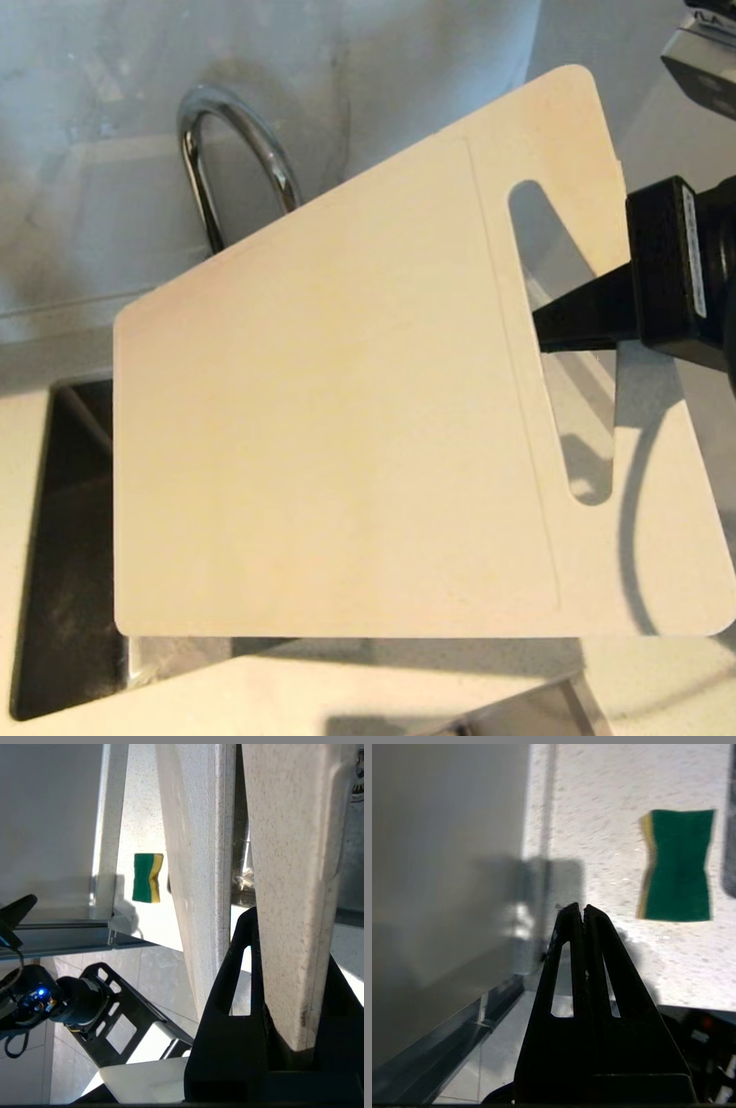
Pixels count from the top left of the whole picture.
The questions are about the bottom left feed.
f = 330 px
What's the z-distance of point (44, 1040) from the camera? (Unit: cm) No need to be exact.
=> 267 cm
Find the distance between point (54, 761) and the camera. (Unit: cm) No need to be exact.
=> 69 cm
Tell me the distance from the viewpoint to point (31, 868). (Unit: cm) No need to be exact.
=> 68 cm
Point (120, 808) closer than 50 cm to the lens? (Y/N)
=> N
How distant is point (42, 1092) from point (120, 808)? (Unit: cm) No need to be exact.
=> 269 cm
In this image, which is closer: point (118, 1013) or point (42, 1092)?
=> point (118, 1013)
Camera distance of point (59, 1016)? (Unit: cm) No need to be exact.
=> 67 cm
